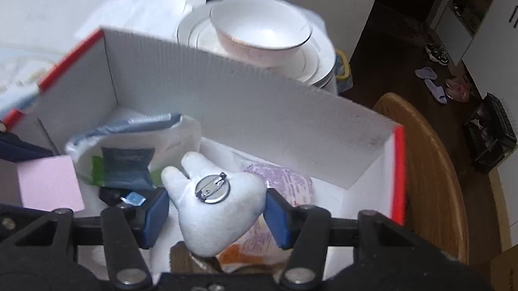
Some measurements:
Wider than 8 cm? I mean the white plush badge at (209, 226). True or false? False.
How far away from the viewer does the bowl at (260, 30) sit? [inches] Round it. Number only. 13
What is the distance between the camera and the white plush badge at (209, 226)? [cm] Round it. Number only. 13
